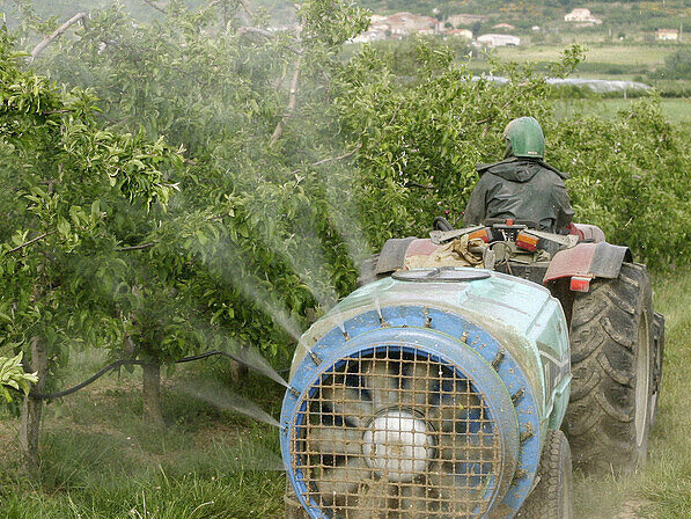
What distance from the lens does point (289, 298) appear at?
6.54m

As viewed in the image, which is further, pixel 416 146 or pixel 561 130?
pixel 561 130

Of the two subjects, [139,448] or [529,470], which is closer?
[529,470]

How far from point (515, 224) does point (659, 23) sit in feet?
243

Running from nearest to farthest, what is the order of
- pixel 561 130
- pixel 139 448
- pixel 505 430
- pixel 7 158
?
pixel 505 430, pixel 7 158, pixel 139 448, pixel 561 130

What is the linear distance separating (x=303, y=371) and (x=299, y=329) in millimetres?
2359

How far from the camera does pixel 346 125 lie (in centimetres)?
765

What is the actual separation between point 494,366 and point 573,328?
6.10ft

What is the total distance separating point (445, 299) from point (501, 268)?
1664 mm

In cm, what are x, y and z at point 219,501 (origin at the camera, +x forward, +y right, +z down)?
(595, -69, 132)

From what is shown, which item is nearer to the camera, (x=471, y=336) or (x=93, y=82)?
(x=471, y=336)

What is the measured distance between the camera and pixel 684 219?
16.9 meters

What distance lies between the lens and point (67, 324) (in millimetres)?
5900

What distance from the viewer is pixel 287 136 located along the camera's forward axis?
7519 millimetres

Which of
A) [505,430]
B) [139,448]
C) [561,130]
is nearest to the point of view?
[505,430]

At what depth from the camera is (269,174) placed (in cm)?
658

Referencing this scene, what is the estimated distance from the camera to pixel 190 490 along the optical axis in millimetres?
5942

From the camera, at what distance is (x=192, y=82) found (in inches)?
252

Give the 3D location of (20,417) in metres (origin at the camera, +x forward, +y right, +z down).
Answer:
(7.92, -2.40, 1.17)

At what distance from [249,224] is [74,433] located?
2691 millimetres

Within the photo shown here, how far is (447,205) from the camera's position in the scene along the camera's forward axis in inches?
348

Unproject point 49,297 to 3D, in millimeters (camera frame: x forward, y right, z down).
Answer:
(5851, -1615, 205)

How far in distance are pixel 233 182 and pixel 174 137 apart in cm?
61
